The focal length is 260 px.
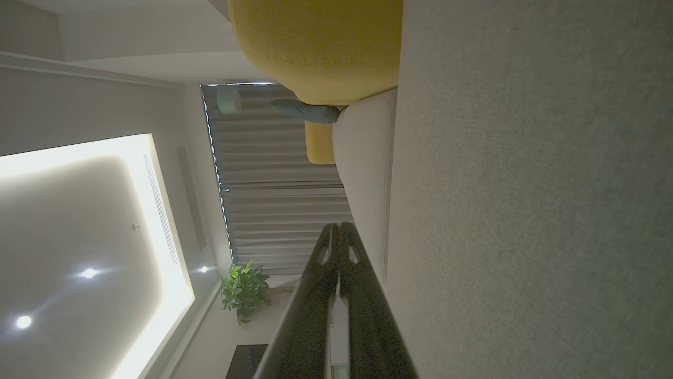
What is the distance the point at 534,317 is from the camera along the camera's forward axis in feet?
0.472

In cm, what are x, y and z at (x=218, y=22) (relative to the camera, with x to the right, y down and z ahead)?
(-74.0, -117.8, 158.2)

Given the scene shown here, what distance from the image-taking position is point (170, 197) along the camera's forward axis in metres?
3.266

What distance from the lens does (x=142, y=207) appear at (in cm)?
285.3

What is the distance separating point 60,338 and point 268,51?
109.72 inches

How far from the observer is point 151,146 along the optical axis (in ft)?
9.392

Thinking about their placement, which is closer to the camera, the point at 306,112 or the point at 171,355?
the point at 306,112

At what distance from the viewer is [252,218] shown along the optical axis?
4.189m

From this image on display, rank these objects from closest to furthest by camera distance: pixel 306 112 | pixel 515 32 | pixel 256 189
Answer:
pixel 515 32 < pixel 306 112 < pixel 256 189

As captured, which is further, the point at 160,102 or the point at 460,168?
the point at 160,102

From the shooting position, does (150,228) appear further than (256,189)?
No

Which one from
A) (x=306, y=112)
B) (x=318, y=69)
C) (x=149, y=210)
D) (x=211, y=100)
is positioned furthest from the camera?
(x=211, y=100)

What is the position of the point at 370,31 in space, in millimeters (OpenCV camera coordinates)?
(63, -334, 476)

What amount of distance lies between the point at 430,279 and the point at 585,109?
0.196 meters

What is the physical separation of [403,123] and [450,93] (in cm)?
13.3

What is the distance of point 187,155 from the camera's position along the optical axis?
365.7cm

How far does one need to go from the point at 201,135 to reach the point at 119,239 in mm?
1790

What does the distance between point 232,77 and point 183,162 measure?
1447 mm

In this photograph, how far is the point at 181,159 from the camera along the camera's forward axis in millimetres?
3501

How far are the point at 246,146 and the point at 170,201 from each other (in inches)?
49.64

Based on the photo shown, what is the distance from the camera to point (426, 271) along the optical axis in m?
0.277

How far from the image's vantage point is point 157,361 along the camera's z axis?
9.369 ft

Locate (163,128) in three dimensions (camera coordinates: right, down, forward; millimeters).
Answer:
(-2111, -1000, 3115)
